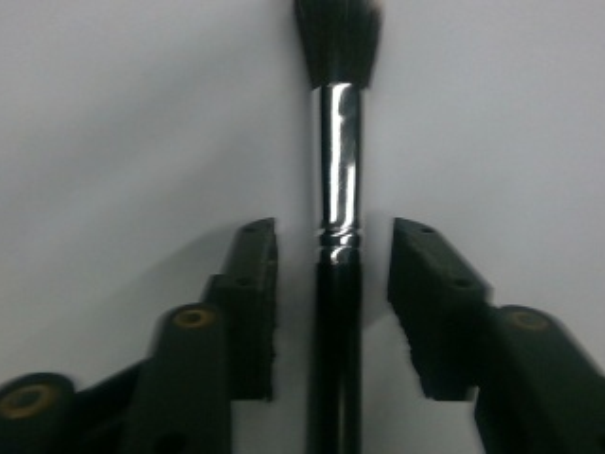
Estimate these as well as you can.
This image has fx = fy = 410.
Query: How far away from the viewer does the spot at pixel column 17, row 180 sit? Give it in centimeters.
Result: It's about 11.1 centimetres away.
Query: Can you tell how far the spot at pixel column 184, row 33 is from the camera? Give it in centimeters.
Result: Around 11.8 centimetres.
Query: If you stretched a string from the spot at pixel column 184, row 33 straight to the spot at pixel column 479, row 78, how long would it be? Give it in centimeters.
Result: Approximately 8.7 centimetres.
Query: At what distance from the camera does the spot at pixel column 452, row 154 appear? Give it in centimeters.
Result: The spot at pixel column 452, row 154 sits about 11.8 centimetres away.
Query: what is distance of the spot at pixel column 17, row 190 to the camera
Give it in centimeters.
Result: That's 11.1 centimetres.
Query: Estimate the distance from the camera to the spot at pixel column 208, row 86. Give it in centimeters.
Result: 11.6 centimetres from the camera.
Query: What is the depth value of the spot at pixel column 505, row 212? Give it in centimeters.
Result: About 11.7 centimetres.
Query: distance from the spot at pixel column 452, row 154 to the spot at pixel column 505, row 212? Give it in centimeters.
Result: They're about 2.3 centimetres apart.
